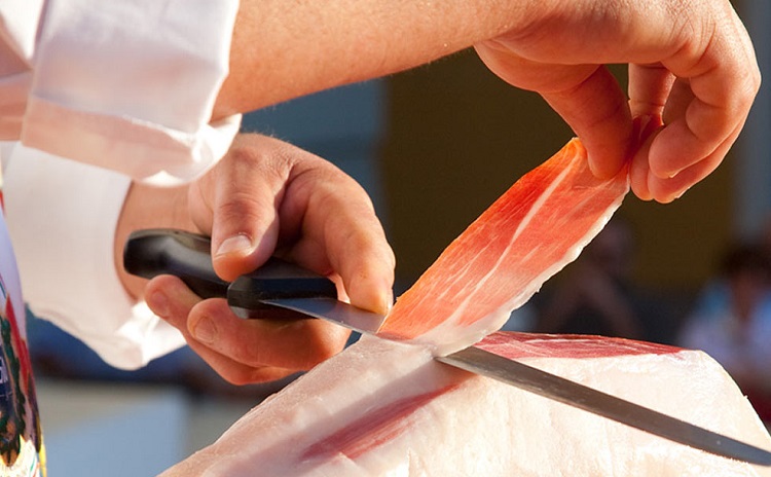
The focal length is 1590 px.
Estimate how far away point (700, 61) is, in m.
0.654
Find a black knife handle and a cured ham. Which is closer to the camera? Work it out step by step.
Black knife handle: at (204, 278), depth: about 76.9 cm
Cured ham: at (508, 254), depth: about 68.6 cm
Depths: 68.6 < 76.9
Closer: cured ham
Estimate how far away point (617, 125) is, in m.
0.710
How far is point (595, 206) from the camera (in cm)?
70.3
